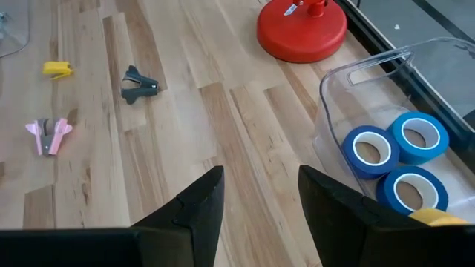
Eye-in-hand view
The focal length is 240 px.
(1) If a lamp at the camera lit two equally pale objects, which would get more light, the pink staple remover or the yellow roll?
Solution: The yellow roll.
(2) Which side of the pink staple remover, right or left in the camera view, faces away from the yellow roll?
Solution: Left.
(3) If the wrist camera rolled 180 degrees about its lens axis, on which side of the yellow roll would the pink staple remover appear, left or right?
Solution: Right.
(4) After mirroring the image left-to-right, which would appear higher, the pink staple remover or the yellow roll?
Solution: The pink staple remover.
